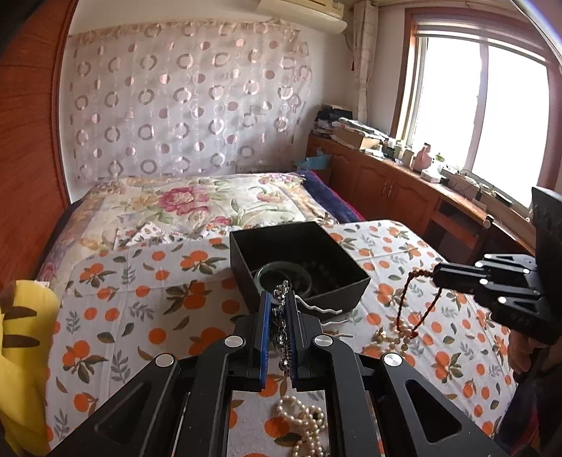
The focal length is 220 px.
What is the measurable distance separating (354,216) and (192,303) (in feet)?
3.323

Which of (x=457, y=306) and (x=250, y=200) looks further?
(x=250, y=200)

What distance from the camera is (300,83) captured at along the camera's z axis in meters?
1.860

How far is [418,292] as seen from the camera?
11.73 inches

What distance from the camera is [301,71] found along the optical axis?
1.788 meters

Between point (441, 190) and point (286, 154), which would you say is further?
point (286, 154)

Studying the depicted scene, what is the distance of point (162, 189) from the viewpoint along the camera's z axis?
111.2 centimetres

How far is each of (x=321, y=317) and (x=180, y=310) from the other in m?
0.160

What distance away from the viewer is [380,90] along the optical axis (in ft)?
5.619

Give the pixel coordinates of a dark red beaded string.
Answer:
[417,296]

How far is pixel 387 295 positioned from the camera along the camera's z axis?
289 mm

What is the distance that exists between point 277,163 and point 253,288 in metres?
2.135

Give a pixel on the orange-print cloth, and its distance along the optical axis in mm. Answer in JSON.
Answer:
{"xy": [140, 285], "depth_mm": 241}

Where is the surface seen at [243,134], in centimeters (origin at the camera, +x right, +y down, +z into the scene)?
(-35.0, -88.8, 194.9)

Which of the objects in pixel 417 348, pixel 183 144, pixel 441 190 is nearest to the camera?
pixel 417 348

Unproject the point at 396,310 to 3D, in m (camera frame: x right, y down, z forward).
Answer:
(0.159, 0.110, 0.263)

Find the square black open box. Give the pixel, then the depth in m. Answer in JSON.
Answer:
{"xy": [355, 273], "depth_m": 0.252}

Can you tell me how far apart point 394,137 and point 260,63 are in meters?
1.374

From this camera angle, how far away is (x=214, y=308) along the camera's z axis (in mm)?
236

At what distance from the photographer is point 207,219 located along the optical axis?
35.92 inches
